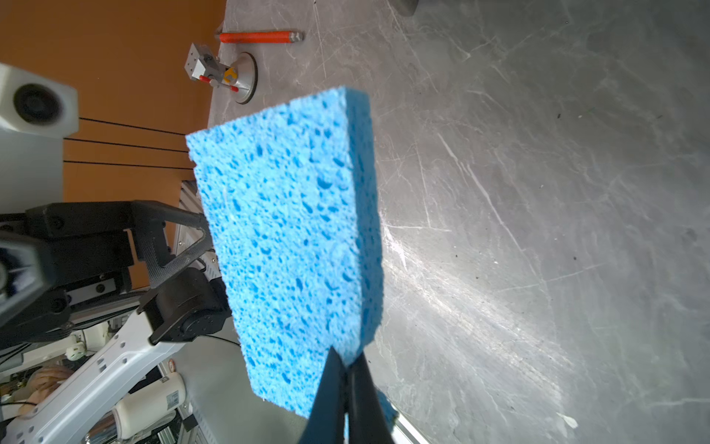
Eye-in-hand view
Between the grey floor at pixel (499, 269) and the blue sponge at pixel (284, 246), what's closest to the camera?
The blue sponge.
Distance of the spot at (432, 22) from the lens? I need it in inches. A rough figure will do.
9 inches.
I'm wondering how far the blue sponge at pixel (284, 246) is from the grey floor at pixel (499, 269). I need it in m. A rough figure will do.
0.21 metres.
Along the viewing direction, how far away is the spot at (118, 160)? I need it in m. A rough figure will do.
0.48 metres.
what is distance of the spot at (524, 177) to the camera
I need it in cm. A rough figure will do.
21 centimetres.
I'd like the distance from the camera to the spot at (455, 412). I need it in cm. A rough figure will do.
26 centimetres.
